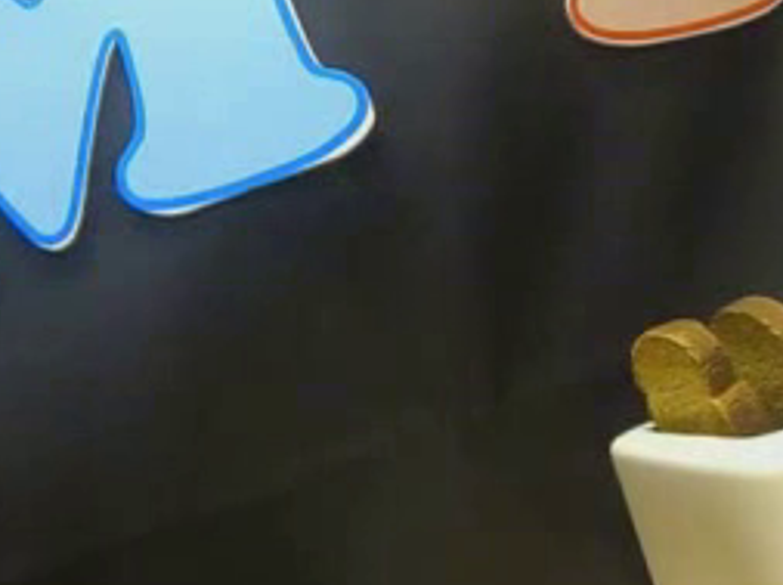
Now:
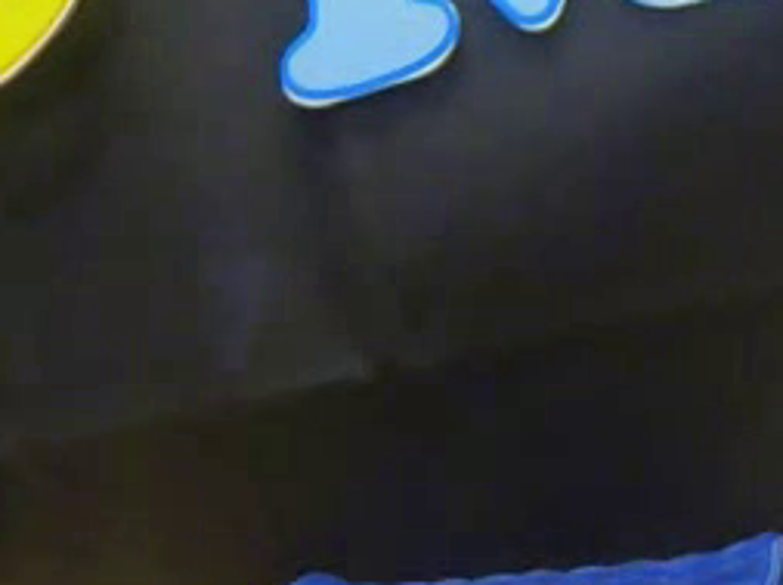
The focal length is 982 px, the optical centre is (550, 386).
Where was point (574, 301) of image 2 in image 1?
[124, 504]
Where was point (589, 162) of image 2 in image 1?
[117, 369]
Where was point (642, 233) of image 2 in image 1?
[174, 433]
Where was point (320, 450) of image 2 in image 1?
out of view
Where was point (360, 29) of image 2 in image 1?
out of view
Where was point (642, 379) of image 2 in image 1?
[200, 569]
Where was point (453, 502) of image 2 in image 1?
out of view
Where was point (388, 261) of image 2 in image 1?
out of view
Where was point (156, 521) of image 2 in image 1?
out of view
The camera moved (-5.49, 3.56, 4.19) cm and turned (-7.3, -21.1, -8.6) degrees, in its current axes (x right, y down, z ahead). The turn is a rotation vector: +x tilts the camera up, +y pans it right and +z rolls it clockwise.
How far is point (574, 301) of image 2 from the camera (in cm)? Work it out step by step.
Same point in image 1: (124, 504)
Lens distortion: too large to triangulate
Estimated depth ≈ 53.2 cm
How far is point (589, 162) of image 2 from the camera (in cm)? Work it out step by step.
Same point in image 1: (117, 369)
Lens distortion: too large to triangulate
Estimated depth ≈ 51.7 cm
